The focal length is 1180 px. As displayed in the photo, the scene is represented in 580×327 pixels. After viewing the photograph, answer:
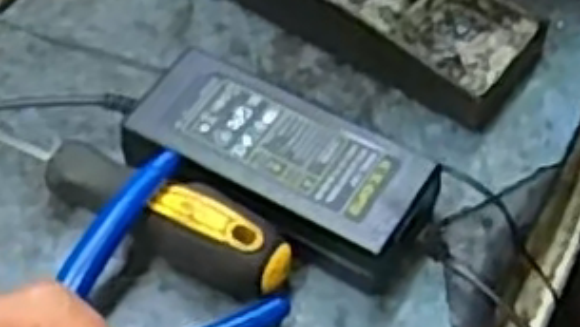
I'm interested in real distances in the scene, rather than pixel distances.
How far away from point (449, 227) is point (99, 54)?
187 millimetres

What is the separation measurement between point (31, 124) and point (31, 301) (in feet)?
0.789

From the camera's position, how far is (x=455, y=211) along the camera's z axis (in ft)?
1.677

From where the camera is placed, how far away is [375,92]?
1.813ft

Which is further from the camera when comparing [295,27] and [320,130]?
[295,27]

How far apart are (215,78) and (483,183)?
12.7 centimetres

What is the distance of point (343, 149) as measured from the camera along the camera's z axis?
48.8 centimetres

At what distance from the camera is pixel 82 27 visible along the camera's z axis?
57.3 cm

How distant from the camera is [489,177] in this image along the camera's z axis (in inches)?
20.64

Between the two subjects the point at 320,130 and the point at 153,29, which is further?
the point at 153,29

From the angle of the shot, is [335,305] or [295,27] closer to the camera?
[335,305]

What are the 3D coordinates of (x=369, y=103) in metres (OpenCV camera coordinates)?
(0.037, -0.028, 0.549)

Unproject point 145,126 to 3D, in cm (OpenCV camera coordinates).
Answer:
(-6.1, -1.6, 49.4)

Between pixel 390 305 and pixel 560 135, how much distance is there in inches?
4.81

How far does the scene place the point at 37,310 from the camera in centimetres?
30.7

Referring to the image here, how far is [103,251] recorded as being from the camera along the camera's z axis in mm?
466

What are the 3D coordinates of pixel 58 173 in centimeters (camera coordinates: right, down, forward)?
(-9.7, 0.4, 49.3)

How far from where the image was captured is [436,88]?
1.796ft

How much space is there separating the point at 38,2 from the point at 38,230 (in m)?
0.135

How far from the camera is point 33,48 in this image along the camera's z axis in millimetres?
563

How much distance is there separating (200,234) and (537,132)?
0.567 ft
